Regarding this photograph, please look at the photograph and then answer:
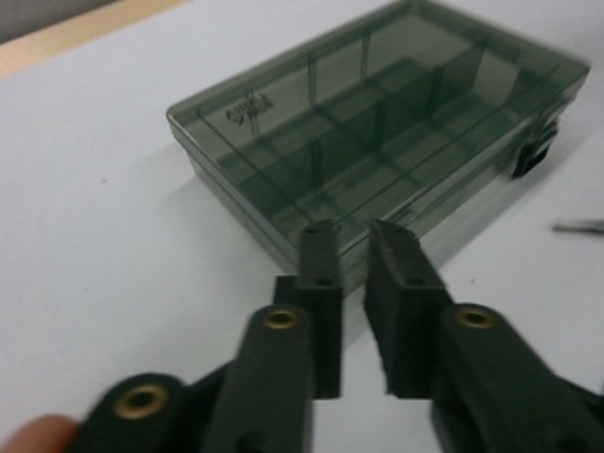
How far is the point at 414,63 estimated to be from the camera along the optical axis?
31.4 cm

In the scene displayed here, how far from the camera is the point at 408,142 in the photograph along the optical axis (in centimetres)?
26.4

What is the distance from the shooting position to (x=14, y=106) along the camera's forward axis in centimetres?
31.0

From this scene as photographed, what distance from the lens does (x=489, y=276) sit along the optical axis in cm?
20.8

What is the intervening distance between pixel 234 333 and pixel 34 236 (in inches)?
5.33

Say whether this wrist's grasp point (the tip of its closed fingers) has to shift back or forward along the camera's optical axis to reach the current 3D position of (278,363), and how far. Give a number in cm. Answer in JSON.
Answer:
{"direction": "back", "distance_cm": 5.4}

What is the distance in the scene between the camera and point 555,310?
195 mm

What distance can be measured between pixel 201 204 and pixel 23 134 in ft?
0.493

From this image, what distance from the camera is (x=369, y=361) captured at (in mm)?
187

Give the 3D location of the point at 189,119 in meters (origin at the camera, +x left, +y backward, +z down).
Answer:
(0.064, -0.236, -0.061)

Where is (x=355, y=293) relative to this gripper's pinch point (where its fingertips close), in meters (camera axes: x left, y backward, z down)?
(-0.012, -0.094, 0.027)

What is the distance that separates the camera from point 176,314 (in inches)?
8.12

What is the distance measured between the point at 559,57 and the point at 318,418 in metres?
0.242

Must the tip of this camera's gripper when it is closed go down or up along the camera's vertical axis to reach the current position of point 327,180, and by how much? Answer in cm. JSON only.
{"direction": "up", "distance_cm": 3.4}

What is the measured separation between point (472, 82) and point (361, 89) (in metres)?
0.079

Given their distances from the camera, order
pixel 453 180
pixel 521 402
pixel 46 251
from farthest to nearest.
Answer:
pixel 46 251, pixel 453 180, pixel 521 402

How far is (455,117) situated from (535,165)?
6.1 centimetres

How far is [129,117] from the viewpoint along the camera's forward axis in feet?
0.971

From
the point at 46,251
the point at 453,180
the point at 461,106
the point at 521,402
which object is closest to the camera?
the point at 521,402

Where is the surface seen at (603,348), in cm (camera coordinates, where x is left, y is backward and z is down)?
(-14.0, -18.4, 5.7)

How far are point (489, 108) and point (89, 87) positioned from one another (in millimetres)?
299

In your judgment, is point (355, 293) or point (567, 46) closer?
point (355, 293)

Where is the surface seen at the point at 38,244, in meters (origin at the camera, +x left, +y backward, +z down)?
(0.149, -0.235, 0.010)

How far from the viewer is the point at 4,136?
11.45 inches

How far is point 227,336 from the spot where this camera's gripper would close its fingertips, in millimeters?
110

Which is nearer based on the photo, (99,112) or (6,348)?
(6,348)
